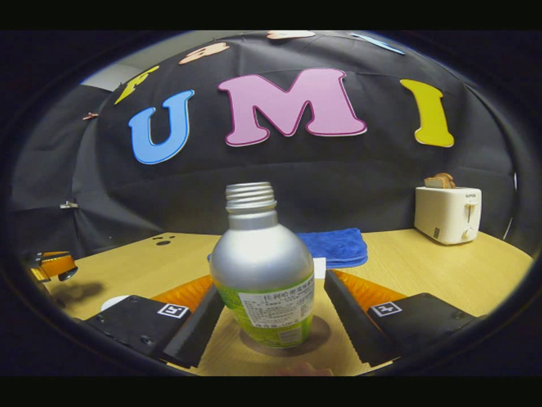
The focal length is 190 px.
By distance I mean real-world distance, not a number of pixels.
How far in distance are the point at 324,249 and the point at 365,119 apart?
0.375 meters

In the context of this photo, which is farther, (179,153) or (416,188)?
(179,153)

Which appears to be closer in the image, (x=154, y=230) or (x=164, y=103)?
(x=164, y=103)

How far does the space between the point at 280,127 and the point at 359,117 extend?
0.675 feet

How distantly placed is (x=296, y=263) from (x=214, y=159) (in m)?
0.458

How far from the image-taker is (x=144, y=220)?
0.532 m

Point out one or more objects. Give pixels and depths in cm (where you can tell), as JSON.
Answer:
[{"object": "white toaster", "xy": [448, 213]}, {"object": "blue towel", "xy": [335, 246], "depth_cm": 36.4}]

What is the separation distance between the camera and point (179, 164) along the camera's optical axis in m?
0.505

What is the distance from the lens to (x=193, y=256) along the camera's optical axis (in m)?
0.415

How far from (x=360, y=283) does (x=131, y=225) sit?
28.23 inches

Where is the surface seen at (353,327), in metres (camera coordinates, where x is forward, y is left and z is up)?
(0.073, -0.048, -0.082)

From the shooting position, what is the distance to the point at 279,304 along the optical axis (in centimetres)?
9.6

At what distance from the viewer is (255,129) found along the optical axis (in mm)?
430

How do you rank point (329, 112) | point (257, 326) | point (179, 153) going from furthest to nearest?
point (179, 153)
point (329, 112)
point (257, 326)

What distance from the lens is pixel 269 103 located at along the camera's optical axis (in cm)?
39.9

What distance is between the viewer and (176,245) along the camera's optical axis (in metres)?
0.512

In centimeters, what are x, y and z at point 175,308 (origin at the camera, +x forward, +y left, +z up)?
(7.3, 5.5, -6.6)

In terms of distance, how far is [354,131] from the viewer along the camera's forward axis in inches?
14.90
